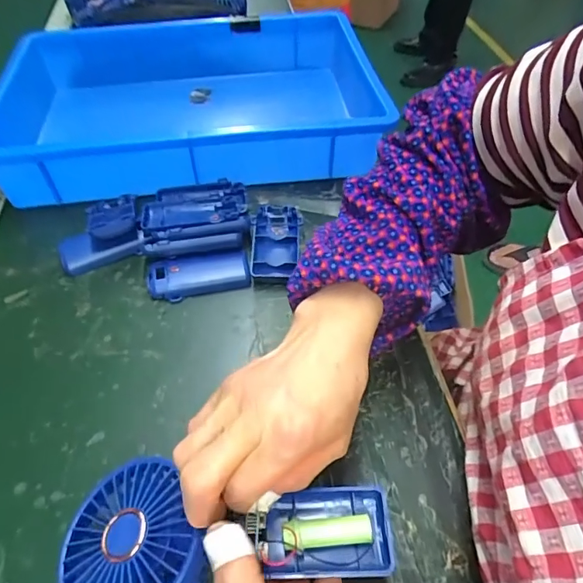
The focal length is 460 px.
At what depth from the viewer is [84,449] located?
0.335 meters

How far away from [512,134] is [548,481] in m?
0.208

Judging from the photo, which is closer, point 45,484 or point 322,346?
point 322,346

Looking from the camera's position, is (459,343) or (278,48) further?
(278,48)

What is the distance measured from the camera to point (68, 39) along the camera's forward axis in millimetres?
613

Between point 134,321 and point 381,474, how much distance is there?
24.1cm

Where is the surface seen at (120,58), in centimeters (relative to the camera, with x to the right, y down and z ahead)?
(-23.6, -32.1, 63.1)

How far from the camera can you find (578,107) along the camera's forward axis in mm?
250

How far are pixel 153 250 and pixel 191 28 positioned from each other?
39.3 centimetres

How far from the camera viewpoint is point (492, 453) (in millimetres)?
237

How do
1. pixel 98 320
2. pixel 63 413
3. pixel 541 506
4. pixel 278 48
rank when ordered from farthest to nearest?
pixel 278 48, pixel 98 320, pixel 63 413, pixel 541 506

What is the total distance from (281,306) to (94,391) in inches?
6.69

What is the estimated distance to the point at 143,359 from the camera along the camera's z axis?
0.382m

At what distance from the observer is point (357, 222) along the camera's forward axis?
0.306 m

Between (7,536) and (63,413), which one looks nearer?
(7,536)

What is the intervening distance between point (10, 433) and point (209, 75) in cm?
54.7

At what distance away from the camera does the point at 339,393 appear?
24.2 centimetres

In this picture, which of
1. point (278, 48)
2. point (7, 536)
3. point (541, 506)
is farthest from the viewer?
point (278, 48)

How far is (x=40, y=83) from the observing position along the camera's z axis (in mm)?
644

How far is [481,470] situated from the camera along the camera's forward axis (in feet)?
0.900

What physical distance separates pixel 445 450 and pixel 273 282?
0.664ft

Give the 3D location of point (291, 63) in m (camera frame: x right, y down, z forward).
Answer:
(0.001, -0.339, 0.681)

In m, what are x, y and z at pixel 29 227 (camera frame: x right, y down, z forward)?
(-0.280, -0.068, 0.490)
